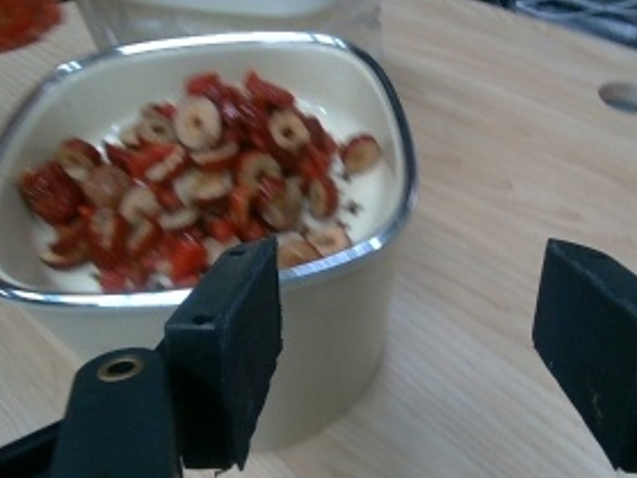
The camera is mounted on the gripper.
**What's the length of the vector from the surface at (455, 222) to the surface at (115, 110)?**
Approximately 0.207 m.

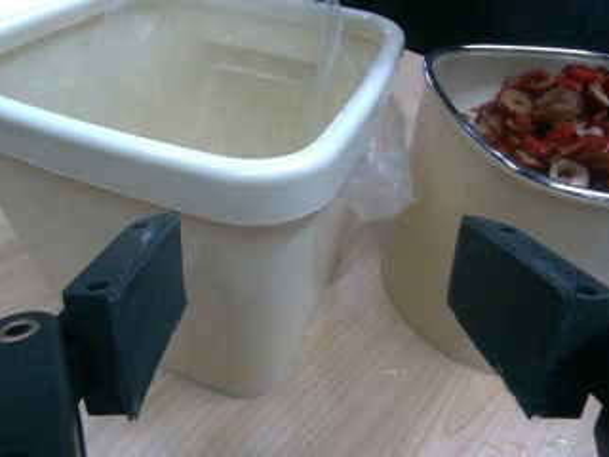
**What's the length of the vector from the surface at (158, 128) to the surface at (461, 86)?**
Approximately 0.191 m.

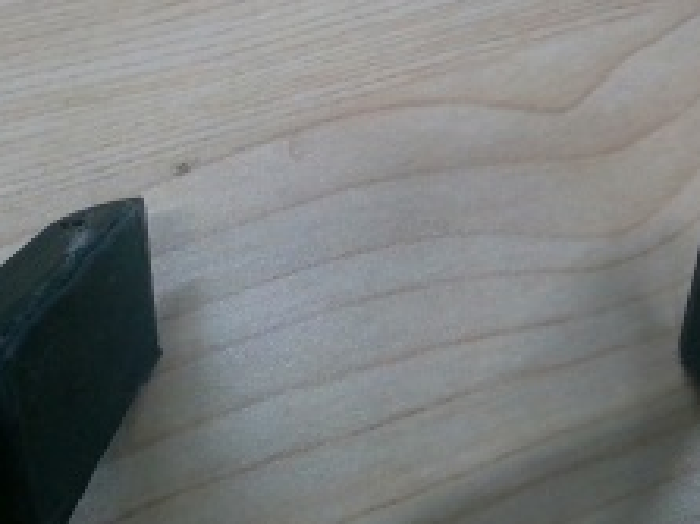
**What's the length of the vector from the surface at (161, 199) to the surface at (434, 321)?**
Approximately 0.049 m.

